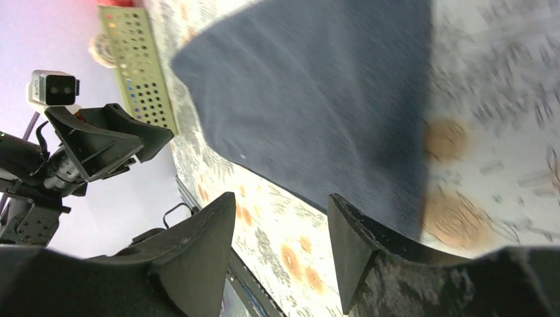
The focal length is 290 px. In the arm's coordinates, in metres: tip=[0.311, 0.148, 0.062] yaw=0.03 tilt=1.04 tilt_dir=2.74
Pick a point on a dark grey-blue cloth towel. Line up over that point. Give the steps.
Dark grey-blue cloth towel: at (302, 74)
Going straight down, the gripper lands at: (359, 165)
Gap right in the picture ≈ -0.060 m
Gap up in the picture ≈ 0.044 m
Picture right, in the arm's axes = (cos(yaw), sin(yaw)) = (cos(0.03), sin(0.03)) = (1.000, 0.030)
Picture up, in the arm's axes = (-sin(yaw), cos(yaw)) = (-0.030, 1.000)
Move = gap right * picture right + gap up * picture up = -0.060 * (1.000, 0.030) + 0.044 * (-0.030, 1.000) = (-0.061, 0.042) m
Goal = tip + move = (0.311, 0.148) + (-0.061, 0.042) = (0.250, 0.190) m
Length of the move = sqrt((-0.061)^2 + 0.042^2) = 0.074 m
Already lined up (within 0.02 m)? 0.074 >= 0.02, so no
